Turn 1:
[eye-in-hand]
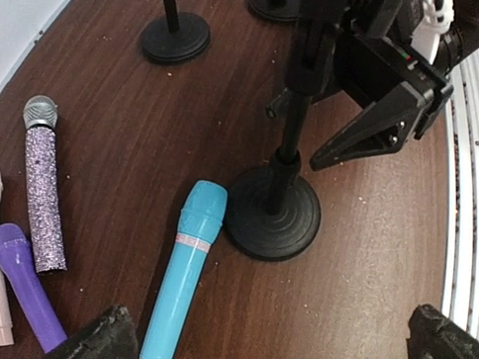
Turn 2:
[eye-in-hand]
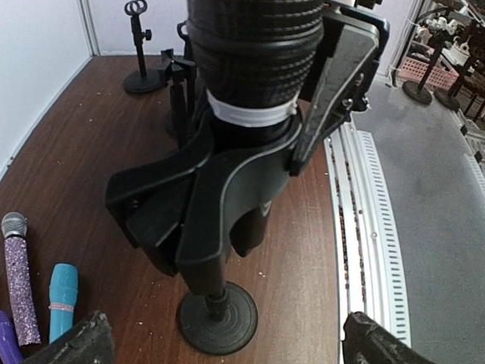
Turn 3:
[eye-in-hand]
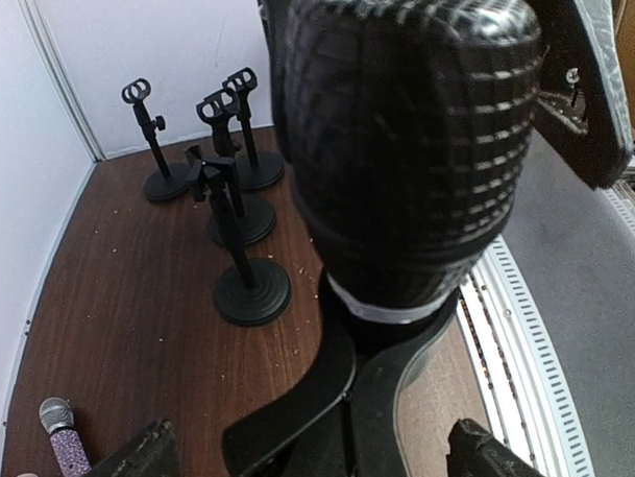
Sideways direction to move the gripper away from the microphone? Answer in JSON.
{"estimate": "right"}
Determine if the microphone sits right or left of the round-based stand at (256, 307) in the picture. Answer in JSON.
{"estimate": "left"}
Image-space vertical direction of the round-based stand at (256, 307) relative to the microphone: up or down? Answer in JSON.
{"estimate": "up"}
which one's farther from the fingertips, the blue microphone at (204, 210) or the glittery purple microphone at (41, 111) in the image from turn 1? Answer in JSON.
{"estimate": "glittery purple microphone"}
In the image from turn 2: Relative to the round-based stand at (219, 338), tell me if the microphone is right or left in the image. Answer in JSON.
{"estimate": "left"}
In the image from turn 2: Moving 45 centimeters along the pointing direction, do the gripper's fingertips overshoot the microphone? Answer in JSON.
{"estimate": true}
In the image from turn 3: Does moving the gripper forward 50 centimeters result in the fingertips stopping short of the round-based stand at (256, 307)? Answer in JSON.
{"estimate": false}
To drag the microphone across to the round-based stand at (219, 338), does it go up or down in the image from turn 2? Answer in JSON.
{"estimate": "down"}
